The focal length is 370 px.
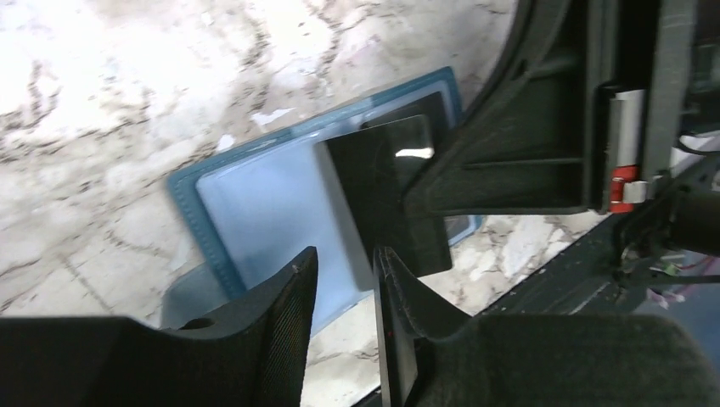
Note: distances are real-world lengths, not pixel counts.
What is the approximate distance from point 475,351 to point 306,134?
0.145 m

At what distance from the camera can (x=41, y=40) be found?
12.3 cm

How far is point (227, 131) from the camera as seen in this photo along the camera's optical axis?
15.8cm

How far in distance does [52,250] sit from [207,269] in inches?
2.18

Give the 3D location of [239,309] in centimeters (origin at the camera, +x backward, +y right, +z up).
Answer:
(-8.3, -2.8, -2.3)

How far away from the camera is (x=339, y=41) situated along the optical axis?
0.174 metres

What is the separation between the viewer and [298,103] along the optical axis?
6.72 inches

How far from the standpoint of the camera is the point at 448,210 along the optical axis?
0.176m

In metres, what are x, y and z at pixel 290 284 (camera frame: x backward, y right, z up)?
(-0.101, -0.020, -0.021)

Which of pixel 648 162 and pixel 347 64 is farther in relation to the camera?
pixel 347 64

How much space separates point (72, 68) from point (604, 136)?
0.196 metres

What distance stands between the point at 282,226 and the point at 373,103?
0.075 metres

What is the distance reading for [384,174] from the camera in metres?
0.180

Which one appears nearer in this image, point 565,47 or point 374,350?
point 565,47

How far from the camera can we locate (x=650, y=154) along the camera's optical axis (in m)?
0.135

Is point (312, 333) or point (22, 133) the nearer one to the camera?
point (22, 133)

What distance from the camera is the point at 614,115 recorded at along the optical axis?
0.435ft
